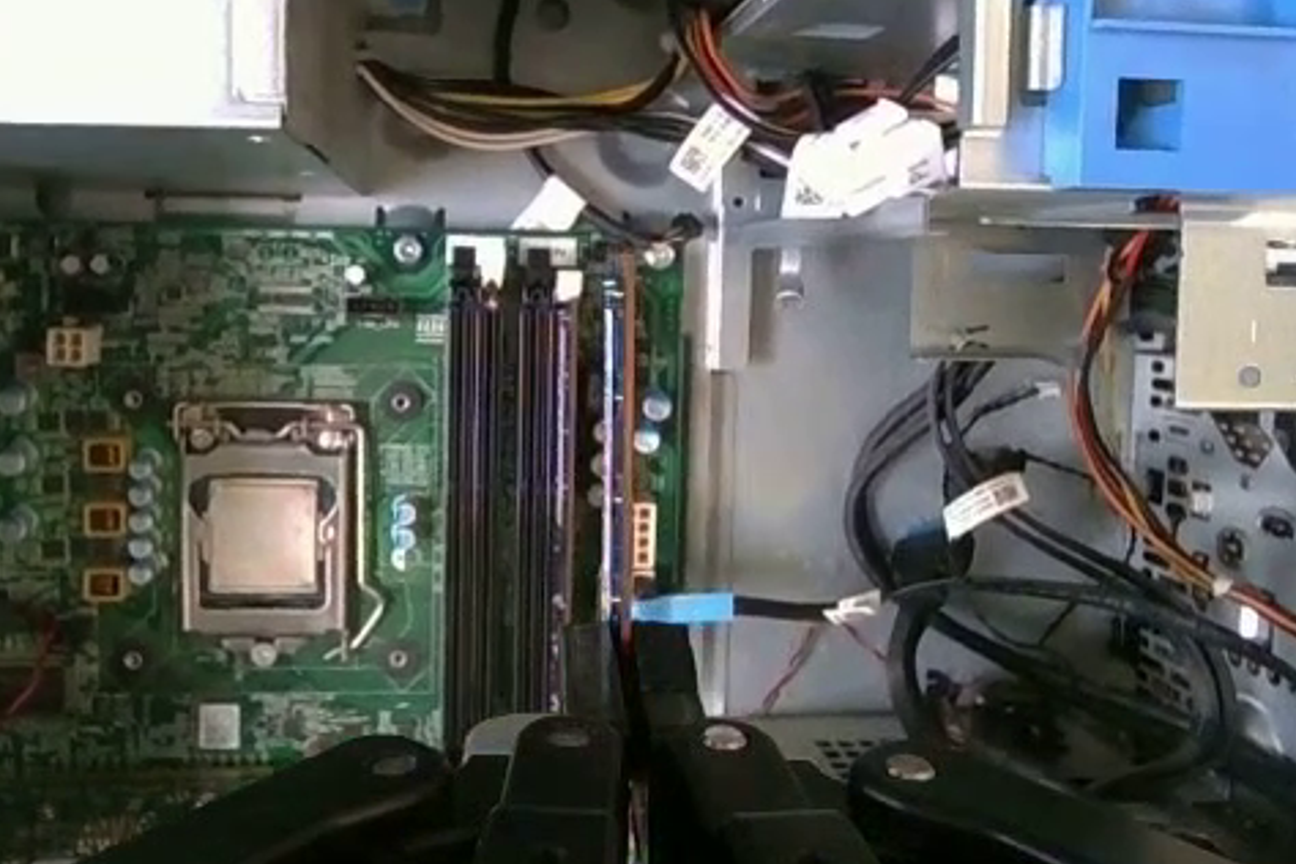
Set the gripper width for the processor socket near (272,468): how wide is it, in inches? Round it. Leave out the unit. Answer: 2
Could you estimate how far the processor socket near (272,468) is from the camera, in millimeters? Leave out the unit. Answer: 306
